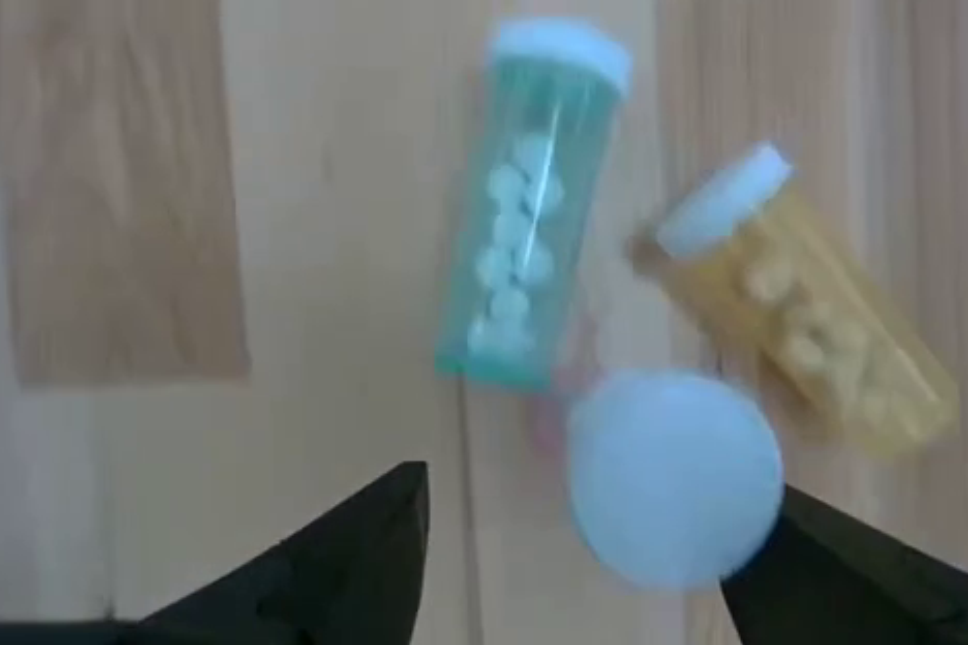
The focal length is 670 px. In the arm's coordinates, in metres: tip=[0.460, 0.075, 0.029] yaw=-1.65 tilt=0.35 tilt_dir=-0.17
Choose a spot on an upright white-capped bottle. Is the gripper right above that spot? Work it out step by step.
Upright white-capped bottle: at (671, 476)
Where the gripper would land: (571, 488)
Offset right in the picture ≈ 0.008 m
Offset up in the picture ≈ 0.008 m
Picture right, in the arm's axes = (cos(yaw), sin(yaw)) = (cos(-1.65), sin(-1.65)) = (-0.079, -0.997)
Picture up, in the arm's axes = (-sin(yaw), cos(yaw)) = (0.997, -0.079)
Move = offset right × picture right + offset up × picture up = 0.008 × (-0.079, -0.997) + 0.008 × (0.997, -0.079) = (0.007, -0.009) m
New position = tip + move = (0.460, 0.075) + (0.007, -0.009) = (0.467, 0.066) m
Distance to move = √(0.007² + (-0.009)²) = 0.011 m
Lined up (within 0.02 m)? 0.011 < 0.02, so yes
